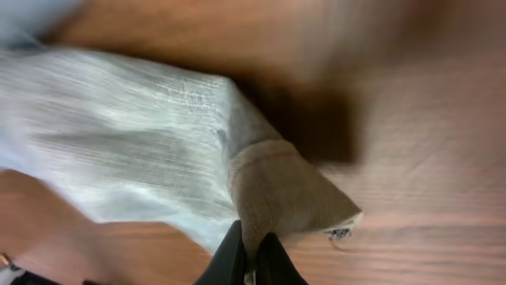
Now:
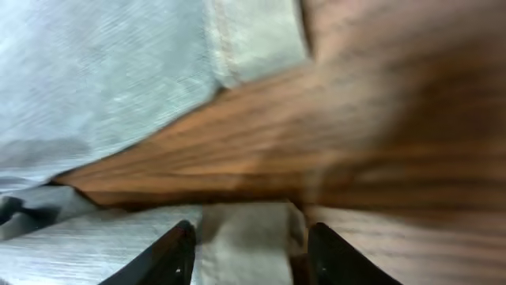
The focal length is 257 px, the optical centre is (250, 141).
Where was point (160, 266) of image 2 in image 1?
on the gripper
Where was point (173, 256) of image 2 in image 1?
on the gripper
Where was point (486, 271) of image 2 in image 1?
out of view
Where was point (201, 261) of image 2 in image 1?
moved
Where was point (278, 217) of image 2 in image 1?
moved
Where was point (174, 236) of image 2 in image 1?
on the gripper
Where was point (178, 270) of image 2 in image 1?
on the gripper
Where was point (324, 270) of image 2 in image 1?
on the gripper
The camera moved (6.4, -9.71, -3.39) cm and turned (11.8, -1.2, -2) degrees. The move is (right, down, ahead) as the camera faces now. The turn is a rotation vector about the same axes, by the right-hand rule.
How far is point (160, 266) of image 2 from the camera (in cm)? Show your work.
Match in image 1: it moves with the camera, so can't triangulate
Depth ≈ 6.3 cm
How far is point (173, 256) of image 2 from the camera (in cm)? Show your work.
Match in image 1: it moves with the camera, so can't triangulate
Depth ≈ 7.3 cm
